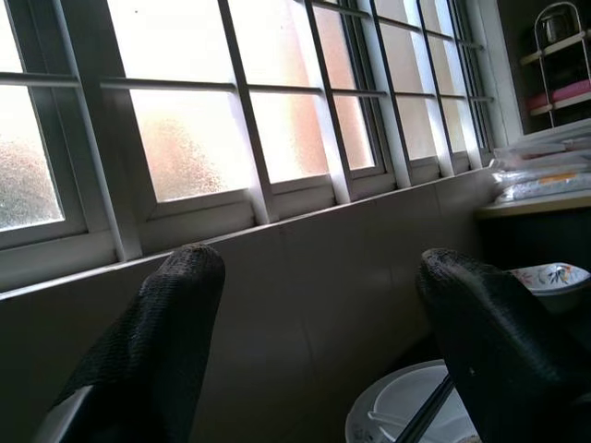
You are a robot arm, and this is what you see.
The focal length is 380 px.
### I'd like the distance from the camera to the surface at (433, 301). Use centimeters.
~9.3 cm.

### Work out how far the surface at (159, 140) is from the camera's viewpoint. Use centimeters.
~48.3 cm.

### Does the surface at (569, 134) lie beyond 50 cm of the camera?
Yes.

